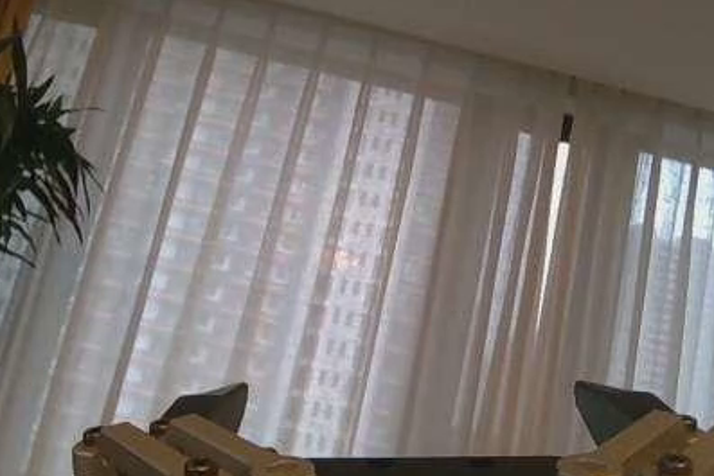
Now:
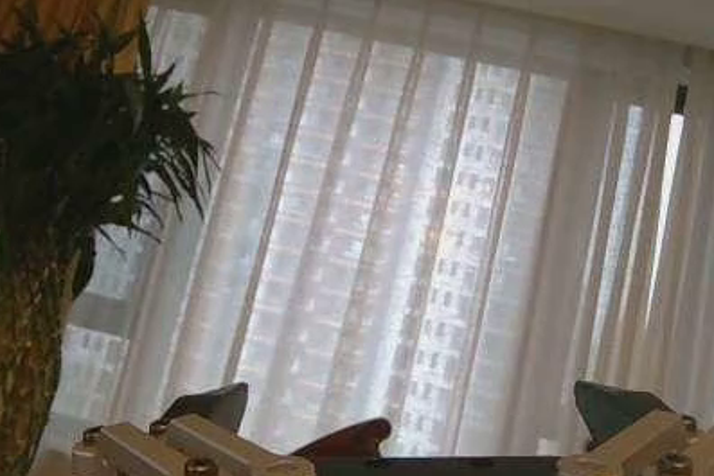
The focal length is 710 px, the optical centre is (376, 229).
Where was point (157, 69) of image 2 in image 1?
[34, 82]
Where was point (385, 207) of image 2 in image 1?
[285, 226]
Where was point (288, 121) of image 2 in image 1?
[179, 137]
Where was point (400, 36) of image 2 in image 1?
[295, 57]
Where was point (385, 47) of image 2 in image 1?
[281, 67]
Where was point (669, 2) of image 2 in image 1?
[554, 33]
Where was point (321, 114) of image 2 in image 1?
[215, 130]
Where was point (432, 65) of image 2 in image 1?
[328, 86]
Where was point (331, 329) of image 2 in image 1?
[228, 349]
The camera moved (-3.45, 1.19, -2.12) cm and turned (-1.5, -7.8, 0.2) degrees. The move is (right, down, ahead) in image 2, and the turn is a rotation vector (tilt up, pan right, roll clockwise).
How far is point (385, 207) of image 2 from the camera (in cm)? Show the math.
Same point in image 1: (285, 226)
Lens distortion: small
Corrected for the turn = (285, 226) rotated by (1.5, 7.8, -0.2) degrees = (382, 208)
Shift in x = 382 - 385 = -3 px, too small to triangulate
Depth: about 245.1 cm
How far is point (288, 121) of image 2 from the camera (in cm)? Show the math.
Same point in image 1: (179, 137)
Lens distortion: small
Corrected for the turn = (179, 137) rotated by (1.5, 7.8, -0.2) degrees = (279, 121)
Shift in x = 279 - 288 = -9 px, too small to triangulate
Depth: about 250.9 cm
